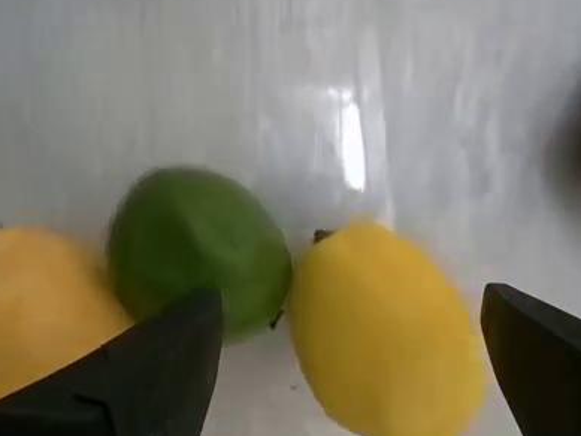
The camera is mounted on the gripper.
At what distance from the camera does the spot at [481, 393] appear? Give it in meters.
Approx. 0.13 m.
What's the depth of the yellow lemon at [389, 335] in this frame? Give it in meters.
Approx. 0.13 m.
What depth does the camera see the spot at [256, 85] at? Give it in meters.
Approx. 0.17 m.
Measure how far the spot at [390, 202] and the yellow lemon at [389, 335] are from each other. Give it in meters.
Approx. 0.06 m.
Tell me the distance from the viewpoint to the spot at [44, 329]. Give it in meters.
Approx. 0.12 m.
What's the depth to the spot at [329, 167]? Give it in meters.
Approx. 0.17 m.
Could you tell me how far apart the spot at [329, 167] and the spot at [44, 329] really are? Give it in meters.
Approx. 0.10 m.
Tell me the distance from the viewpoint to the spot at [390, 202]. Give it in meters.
Approx. 0.17 m.
